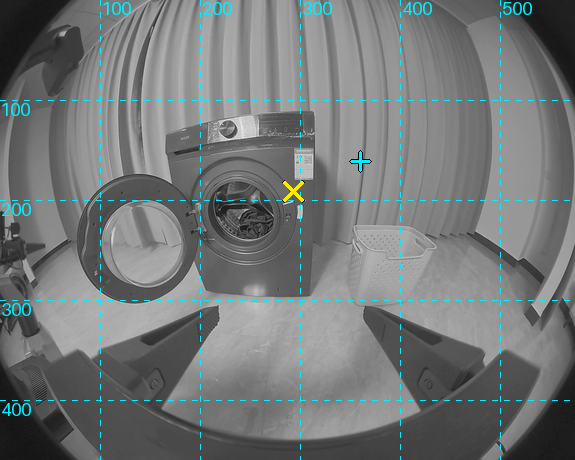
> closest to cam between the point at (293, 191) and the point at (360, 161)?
the point at (293, 191)
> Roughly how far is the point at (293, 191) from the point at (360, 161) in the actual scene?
around 75.2 centimeters
